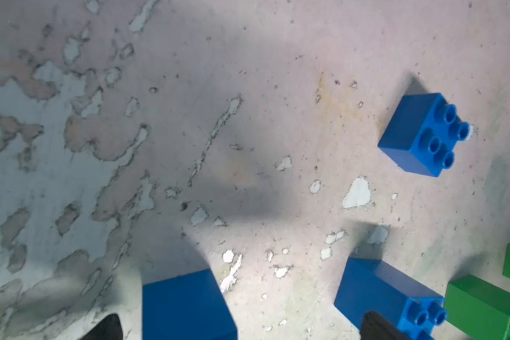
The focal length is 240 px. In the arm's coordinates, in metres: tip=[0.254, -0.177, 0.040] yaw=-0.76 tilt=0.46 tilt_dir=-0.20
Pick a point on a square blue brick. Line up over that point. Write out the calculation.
Square blue brick: pixel (188, 325)
Going straight down, the gripper lands at: (220, 274)
Offset right in the picture ≈ -0.020 m
Offset up in the picture ≈ 0.003 m
Picture right, in the arm's axes = (cos(yaw), sin(yaw)) = (cos(-0.76), sin(-0.76)) = (0.725, -0.689)
Picture up, in the arm's axes = (-sin(yaw), cos(yaw)) = (0.689, 0.725)
Move = offset right · picture right + offset up · picture up = -0.020 · (0.725, -0.689) + 0.003 · (0.689, 0.725) = (-0.012, 0.016) m
Goal = tip + move = (0.254, -0.177) + (-0.012, 0.016) = (0.242, -0.161) m
Length of the move = √((-0.012)² + 0.016²) = 0.02000 m
Already lined up (within 0.02 m)? 0.02000 ≥ 0.02, so no
